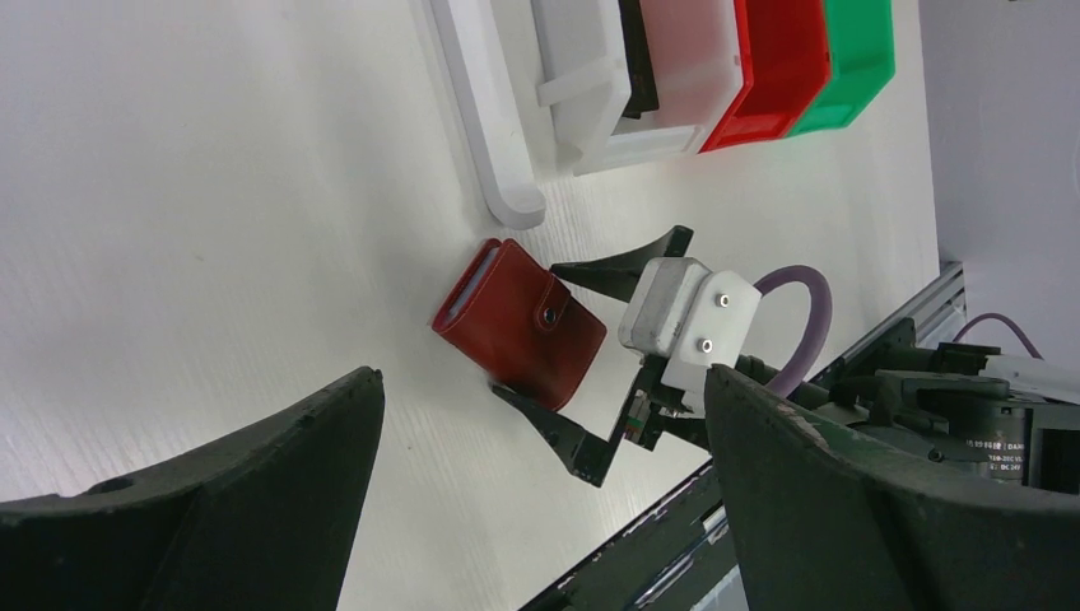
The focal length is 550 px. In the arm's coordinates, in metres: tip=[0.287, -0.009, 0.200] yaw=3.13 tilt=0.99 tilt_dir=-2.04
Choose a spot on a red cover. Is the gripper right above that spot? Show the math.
Red cover: pixel (522, 327)
Where the gripper would land: (353, 330)
Gap right in the image ≈ 0.096 m
Gap up in the image ≈ -0.001 m
Image right, in the arm's axes = (cos(yaw), sin(yaw)) = (cos(3.13), sin(3.13)) = (-1.000, 0.012)
Image up, in the arm's axes = (-sin(yaw), cos(yaw)) = (-0.012, -1.000)
Move = gap right × image right + gap up × image up = 0.096 × (-1.000, 0.012) + (-0.001) × (-0.012, -1.000) = (-0.096, 0.002) m
Goal = tip + move = (0.287, -0.009) + (-0.096, 0.002) = (0.191, -0.007) m
Distance to move = √((-0.096)² + 0.002²) = 0.096 m
Lined up (within 0.02 m)? 0.096 ≥ 0.02, so no
